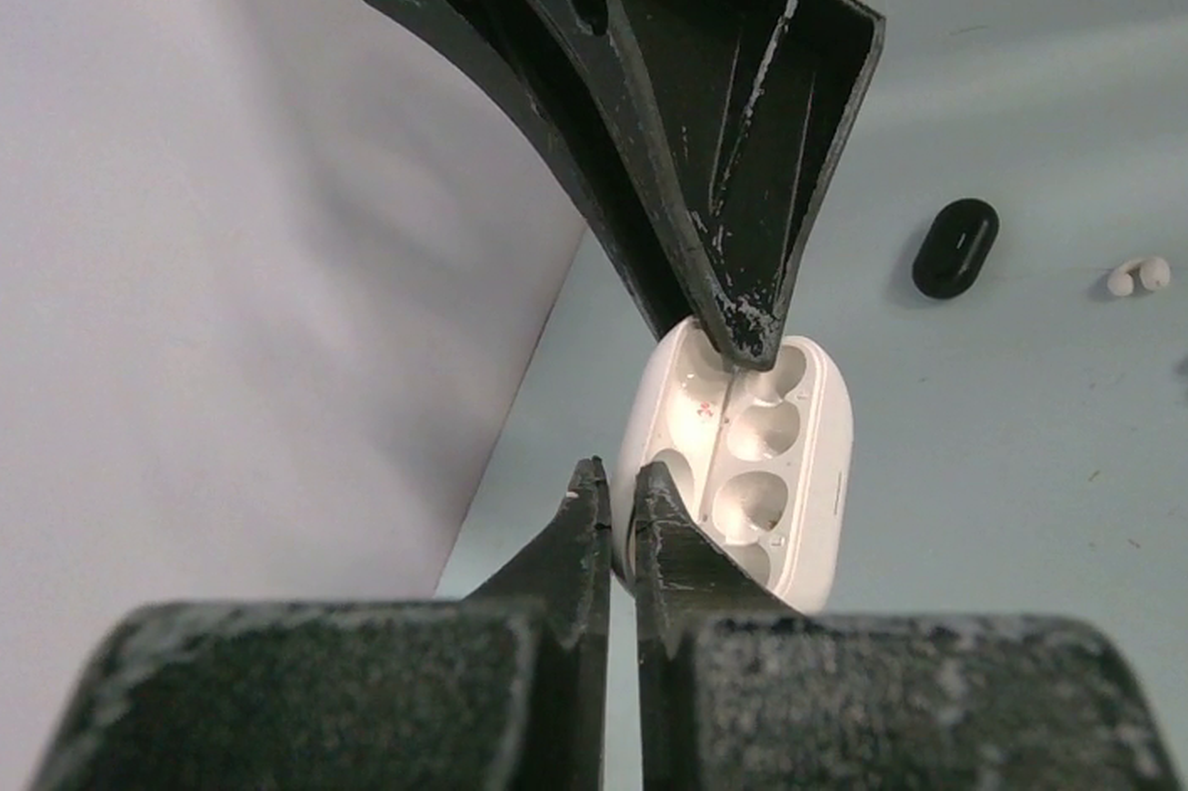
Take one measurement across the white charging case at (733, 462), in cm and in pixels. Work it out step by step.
Actual span ≈ 4.6 cm
Edges: (622, 445), (846, 481)
Span in pixels = √((846 − 622)² + (481 − 445)²) = 227 px
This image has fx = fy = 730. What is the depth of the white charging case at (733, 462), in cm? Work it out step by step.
Distance from the camera = focal length × actual span / span in pixels = 730 × 4.6 / 227 = 14.8 cm
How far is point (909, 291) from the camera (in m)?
0.47
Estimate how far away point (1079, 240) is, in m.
0.42
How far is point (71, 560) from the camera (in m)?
0.45
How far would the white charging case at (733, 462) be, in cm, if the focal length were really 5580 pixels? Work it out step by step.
Distance from the camera = focal length × actual span / span in pixels = 5580 × 4.6 / 227 = 113.1 cm
